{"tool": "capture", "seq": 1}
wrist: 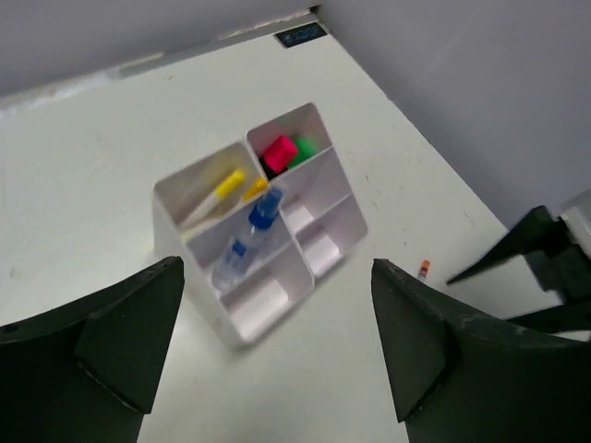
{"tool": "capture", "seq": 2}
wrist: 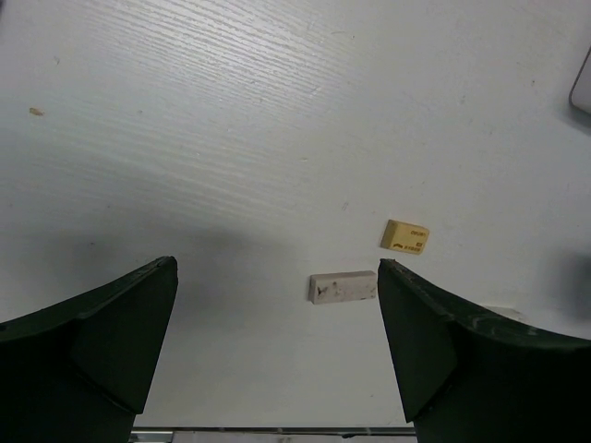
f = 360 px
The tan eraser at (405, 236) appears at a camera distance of 281 millimeters.
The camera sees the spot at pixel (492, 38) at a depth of 268 millimeters.
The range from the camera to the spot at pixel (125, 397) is 105 millimeters.
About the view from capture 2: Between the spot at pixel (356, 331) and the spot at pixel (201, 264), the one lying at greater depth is the spot at pixel (356, 331).
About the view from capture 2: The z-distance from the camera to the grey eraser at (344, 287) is 279 millimeters.
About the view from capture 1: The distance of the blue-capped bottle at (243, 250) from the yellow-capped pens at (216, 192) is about 63 millimeters.
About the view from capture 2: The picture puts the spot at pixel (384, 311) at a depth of 138 millimeters.
